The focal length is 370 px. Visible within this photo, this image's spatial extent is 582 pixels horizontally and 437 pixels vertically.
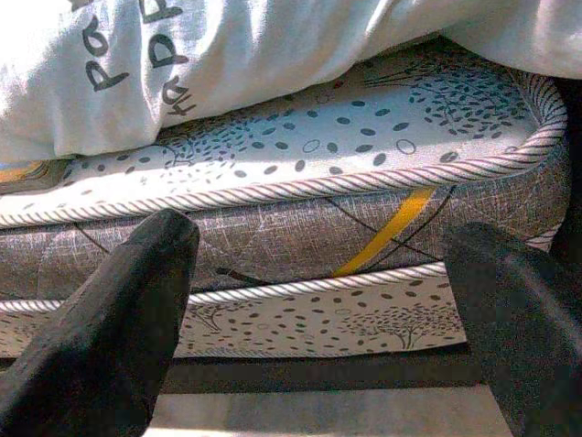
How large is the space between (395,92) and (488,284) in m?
0.17

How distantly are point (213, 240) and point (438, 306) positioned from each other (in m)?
0.15

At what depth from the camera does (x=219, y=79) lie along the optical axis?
0.594 ft

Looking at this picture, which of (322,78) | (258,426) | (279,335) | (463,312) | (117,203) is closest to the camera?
(463,312)

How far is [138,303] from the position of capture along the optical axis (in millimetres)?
65

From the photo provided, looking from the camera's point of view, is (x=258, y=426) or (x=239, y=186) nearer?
(x=239, y=186)

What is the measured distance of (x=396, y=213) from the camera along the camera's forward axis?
0.632 feet

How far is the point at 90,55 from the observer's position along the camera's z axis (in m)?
0.18

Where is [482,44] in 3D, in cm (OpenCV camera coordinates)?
(9.0, -8.2, 17.2)

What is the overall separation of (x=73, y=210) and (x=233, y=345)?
0.18 metres

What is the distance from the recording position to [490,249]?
80 millimetres

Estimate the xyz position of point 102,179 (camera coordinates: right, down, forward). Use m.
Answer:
(-0.125, -0.026, 0.246)

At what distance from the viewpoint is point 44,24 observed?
0.18m

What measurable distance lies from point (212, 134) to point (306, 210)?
0.09 metres

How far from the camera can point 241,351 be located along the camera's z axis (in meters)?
0.35

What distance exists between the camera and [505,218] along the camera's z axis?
188 mm

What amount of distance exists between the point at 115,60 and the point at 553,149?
21.5 centimetres

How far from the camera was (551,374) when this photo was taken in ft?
0.20

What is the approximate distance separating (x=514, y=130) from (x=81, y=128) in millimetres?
240

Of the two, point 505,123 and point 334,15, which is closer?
point 334,15

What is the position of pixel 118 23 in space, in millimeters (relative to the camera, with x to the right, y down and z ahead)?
(-80, -90, 170)

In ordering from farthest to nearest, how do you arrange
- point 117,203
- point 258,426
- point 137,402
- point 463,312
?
1. point 258,426
2. point 117,203
3. point 463,312
4. point 137,402
